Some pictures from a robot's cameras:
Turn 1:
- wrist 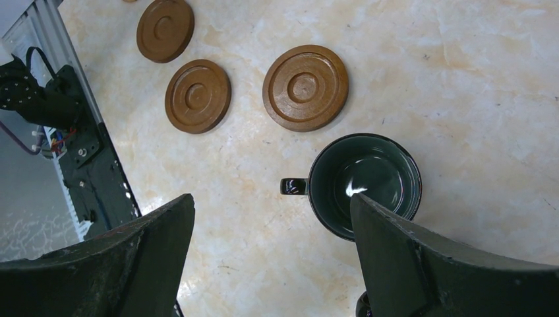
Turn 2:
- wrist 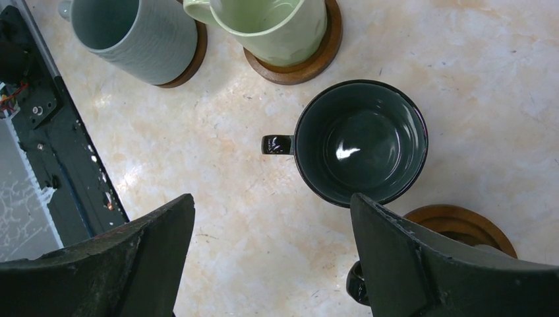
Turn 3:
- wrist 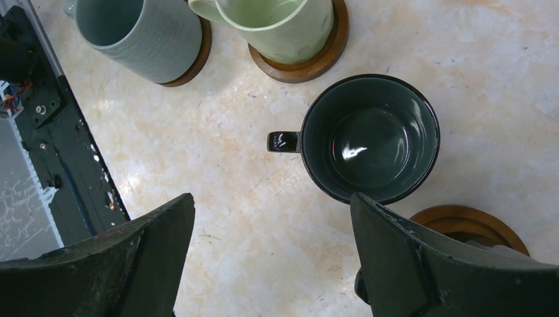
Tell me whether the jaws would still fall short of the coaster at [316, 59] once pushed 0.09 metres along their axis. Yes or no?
yes
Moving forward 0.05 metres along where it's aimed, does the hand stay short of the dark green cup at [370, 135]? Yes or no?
yes
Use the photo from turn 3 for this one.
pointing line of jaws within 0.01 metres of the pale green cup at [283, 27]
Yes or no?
no
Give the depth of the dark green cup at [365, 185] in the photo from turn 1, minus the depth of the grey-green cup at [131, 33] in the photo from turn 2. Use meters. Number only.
0.047
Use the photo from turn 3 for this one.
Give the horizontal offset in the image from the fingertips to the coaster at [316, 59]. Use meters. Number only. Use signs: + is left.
-0.042
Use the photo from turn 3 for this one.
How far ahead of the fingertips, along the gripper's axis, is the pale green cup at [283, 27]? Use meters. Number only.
0.134
